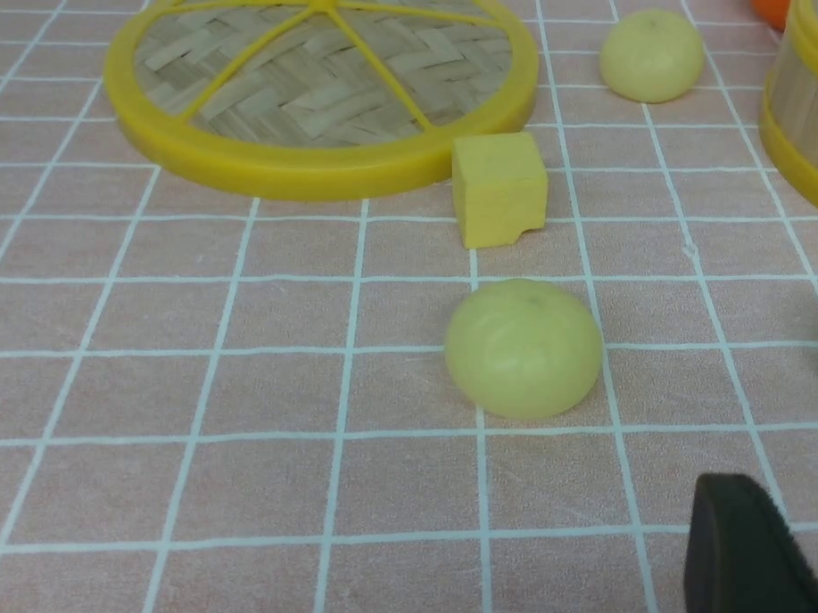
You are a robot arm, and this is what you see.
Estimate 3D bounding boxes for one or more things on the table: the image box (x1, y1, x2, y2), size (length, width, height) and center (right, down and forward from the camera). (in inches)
light green round object: [445, 279, 604, 421]; [2.0, 1.6, 1.4]; [1.5, 0.7, 10.8] in

